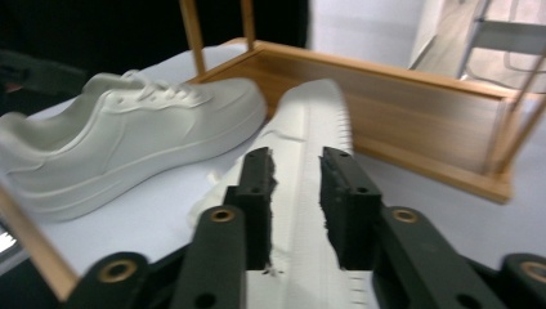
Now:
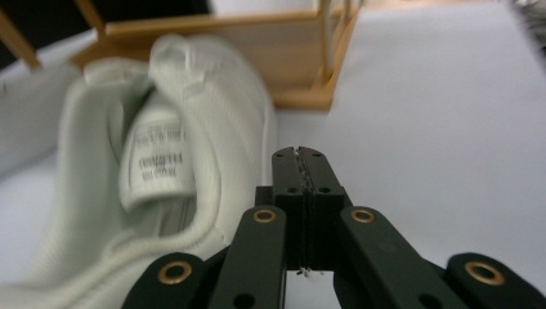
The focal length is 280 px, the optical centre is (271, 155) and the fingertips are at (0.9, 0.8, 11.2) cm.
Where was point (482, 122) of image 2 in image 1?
out of view
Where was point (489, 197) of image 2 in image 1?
out of view
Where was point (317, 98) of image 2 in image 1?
[492, 189]
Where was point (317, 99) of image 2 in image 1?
[492, 190]
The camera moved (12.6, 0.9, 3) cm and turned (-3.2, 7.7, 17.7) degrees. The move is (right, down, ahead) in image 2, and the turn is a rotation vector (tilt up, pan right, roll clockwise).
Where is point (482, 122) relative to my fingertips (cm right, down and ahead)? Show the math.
Match in image 1: out of view, so can't triangulate
Estimated depth ≈ 21.3 cm
Right of the camera = (x - centre x) × depth / focal length = (482 - 271) × 21.3 / 280 = 16.1 cm
Down from the camera = (y - centre y) × depth / focal length = (122 - 155) × 21.3 / 280 = -2.5 cm
Offset = (right, down, depth) - fingertips = (16.1, -2.5, 21.3) - (0.9, 0.8, 11.2) = (15.2, -3.3, 10.1) cm
If I closed now, would that point be between the fingertips? no
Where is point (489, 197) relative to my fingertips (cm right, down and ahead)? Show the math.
Match in image 1: out of view, so can't triangulate
Estimated depth ≈ 17.1 cm
Right of the camera ≈ 13.5 cm
Down from the camera ≈ 2.6 cm
Offset = (right, down, depth) - fingertips = (13.5, 2.6, 17.1) - (0.9, 0.8, 11.2) = (12.6, 1.8, 5.9) cm
If I closed now, would that point be between the fingertips? no
